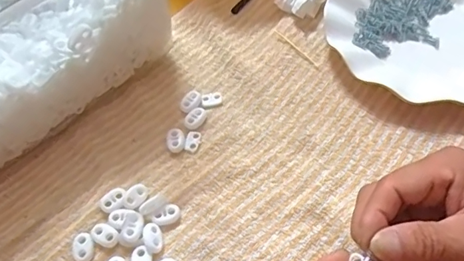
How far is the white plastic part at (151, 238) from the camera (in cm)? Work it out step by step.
Endpoints: (150, 222), (154, 253)
Physical size ≈ 2.3 cm
Apparent size = √((154 − 150)² + (253 − 222)²) = 31 px
Focal length ≈ 450 px
Depth = focal length × physical size ÷ apparent size = 450 × 2.3 ÷ 31 = 33.4 cm
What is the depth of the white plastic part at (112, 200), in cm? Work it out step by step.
Endpoints: (100, 208), (125, 191)
Physical size ≈ 2.4 cm
Apparent size = √((125 − 100)² + (208 − 191)²) = 30 px
Depth = focal length × physical size ÷ apparent size = 450 × 2.4 ÷ 30 = 36.0 cm
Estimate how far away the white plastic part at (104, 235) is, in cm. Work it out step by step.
Endpoints: (90, 234), (118, 234)
Physical size ≈ 2.1 cm
Apparent size = 118 − 90 = 28 px
Depth = focal length × physical size ÷ apparent size = 450 × 2.1 ÷ 28 = 33.8 cm
